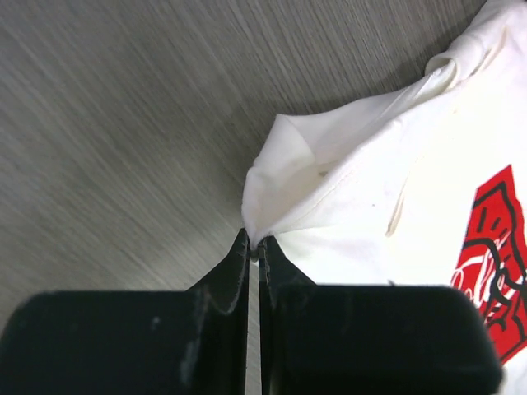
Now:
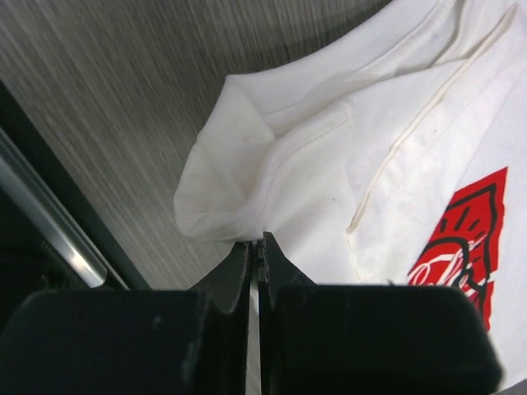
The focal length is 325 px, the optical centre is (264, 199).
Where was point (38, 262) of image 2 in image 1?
moved
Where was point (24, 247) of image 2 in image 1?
moved
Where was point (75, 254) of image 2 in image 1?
out of view
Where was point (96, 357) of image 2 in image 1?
on the gripper
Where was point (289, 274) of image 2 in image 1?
on the gripper
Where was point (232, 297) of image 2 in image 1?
on the gripper
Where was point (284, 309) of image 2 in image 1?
on the gripper
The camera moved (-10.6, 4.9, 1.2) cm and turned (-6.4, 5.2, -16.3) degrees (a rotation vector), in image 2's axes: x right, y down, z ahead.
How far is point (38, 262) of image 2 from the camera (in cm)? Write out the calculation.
Same point in image 1: it moved, so can't triangulate
Depth by eye ≈ 17.9 cm
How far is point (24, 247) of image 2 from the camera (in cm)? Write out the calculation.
Same point in image 1: it moved, so can't triangulate
Depth by eye ≈ 17.7 cm
